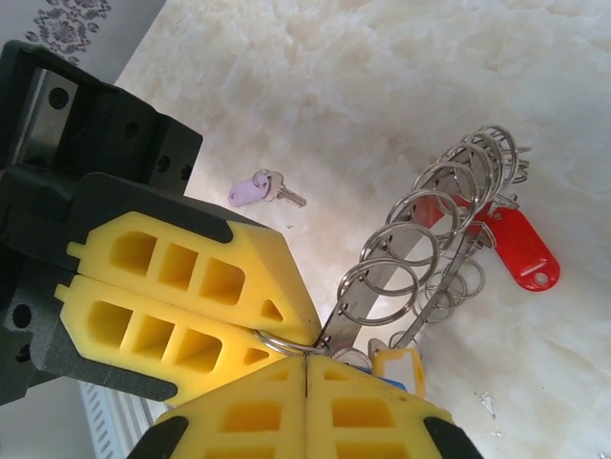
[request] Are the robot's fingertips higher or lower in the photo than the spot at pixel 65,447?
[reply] higher
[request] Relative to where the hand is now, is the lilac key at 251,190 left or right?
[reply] left
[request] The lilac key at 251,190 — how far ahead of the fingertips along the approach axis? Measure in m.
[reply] 0.248m
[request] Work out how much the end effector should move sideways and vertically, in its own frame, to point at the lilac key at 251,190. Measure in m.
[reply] left 0.048m, down 0.039m
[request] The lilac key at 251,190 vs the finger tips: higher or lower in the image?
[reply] higher
